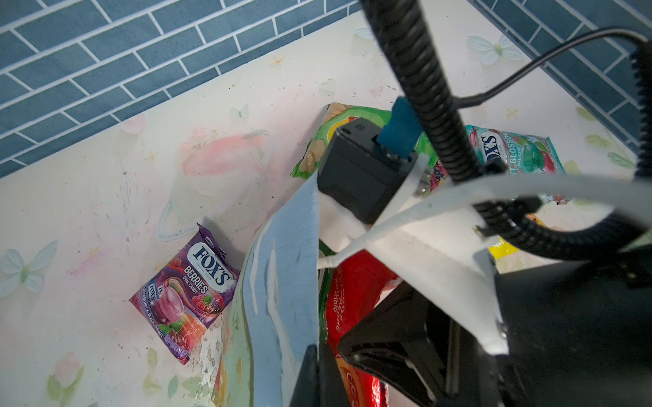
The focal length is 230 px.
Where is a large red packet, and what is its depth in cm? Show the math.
Pixel: (182, 300)
Edge pixels: (163, 268), (217, 316)
Size in the image = √((217 − 163)² + (316 − 268)²) = 72 px
True size ≈ 11.8 cm
Distance from the camera = focal length × true size ÷ size in the image = 230 × 11.8 ÷ 72 = 37.7 cm
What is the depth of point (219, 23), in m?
0.456
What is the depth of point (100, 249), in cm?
41.1
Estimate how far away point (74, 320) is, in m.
0.377
